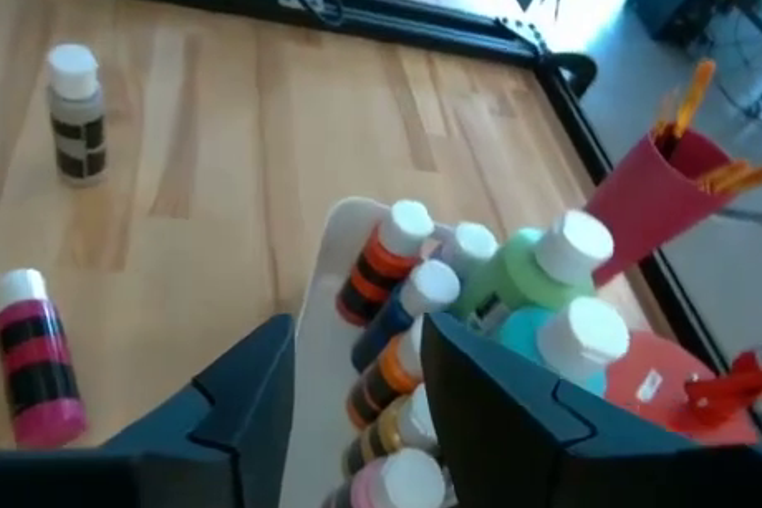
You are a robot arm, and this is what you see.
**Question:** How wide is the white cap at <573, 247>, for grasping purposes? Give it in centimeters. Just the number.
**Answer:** 3.4

